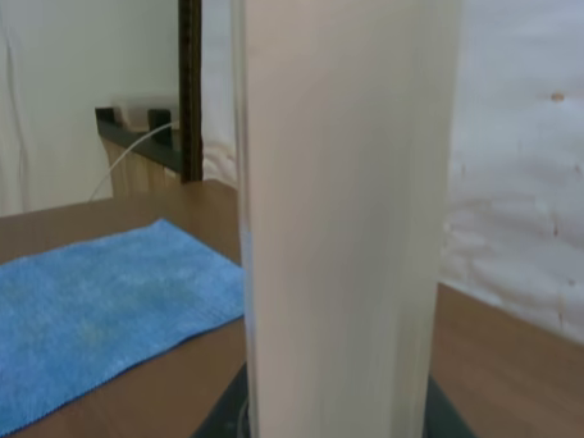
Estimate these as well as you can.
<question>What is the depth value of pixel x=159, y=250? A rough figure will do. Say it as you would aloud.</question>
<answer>Sixty-two centimetres.</answer>
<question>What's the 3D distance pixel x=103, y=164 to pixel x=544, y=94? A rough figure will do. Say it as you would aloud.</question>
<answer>One hundred fifty-one centimetres.</answer>
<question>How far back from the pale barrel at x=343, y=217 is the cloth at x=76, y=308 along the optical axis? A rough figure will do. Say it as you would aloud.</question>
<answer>Forty-three centimetres.</answer>
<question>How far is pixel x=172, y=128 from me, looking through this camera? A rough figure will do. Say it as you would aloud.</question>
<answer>One hundred twenty-six centimetres.</answer>
